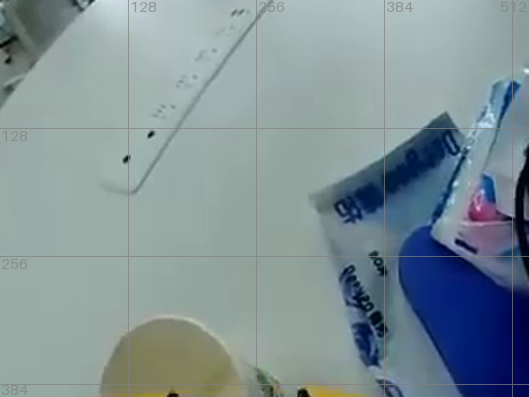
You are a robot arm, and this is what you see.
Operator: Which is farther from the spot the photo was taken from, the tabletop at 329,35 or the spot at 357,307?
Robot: the tabletop at 329,35
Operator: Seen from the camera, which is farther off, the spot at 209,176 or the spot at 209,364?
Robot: the spot at 209,176
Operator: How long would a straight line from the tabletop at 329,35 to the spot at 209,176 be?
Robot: about 0.181 meters
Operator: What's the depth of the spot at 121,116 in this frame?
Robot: about 0.389 meters
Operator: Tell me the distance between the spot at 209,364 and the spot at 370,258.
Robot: about 0.106 meters
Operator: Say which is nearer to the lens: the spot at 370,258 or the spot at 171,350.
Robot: the spot at 171,350
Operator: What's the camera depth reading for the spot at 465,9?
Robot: about 0.288 meters
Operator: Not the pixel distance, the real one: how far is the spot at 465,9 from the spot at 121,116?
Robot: about 0.385 meters
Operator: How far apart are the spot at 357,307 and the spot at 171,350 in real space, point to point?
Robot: about 0.100 meters
